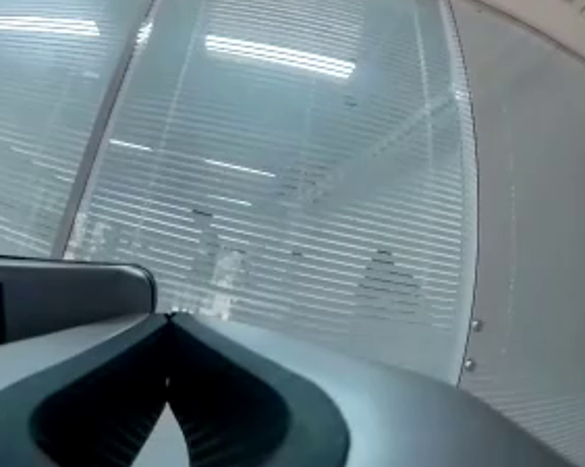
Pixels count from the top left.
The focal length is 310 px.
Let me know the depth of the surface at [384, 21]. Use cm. 85.4 cm.
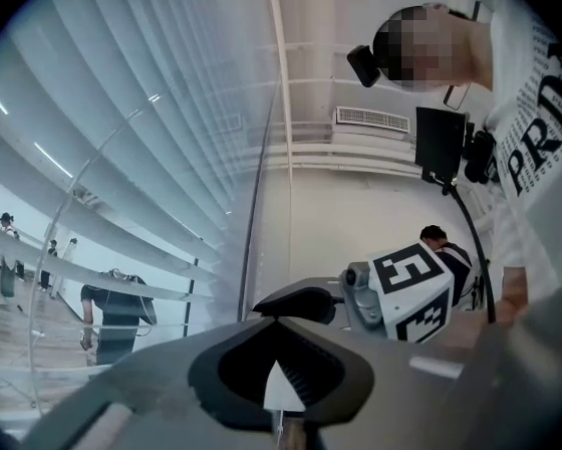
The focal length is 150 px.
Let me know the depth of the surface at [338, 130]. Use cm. 131.7 cm.
